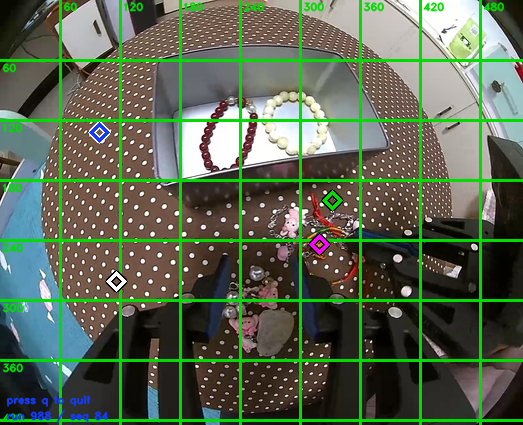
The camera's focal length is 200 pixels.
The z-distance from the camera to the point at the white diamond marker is 128 mm.
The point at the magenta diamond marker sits 164 mm from the camera.
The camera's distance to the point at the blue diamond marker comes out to 139 mm.
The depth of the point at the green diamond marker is 172 mm.
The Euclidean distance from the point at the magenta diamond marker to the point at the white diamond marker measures 175 mm.
